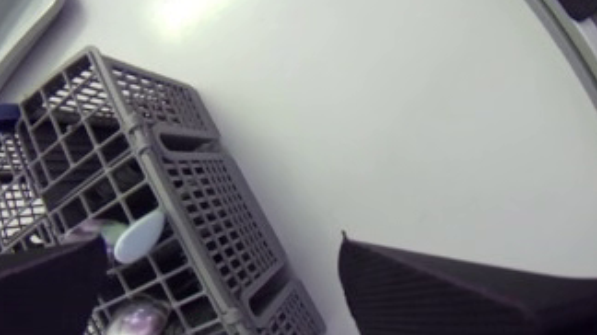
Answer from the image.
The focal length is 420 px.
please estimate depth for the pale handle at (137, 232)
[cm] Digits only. 15.8
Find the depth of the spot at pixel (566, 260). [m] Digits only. 0.250
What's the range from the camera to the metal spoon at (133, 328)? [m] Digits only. 0.161
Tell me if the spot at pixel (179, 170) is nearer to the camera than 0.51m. Yes.
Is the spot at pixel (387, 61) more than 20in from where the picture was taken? No.
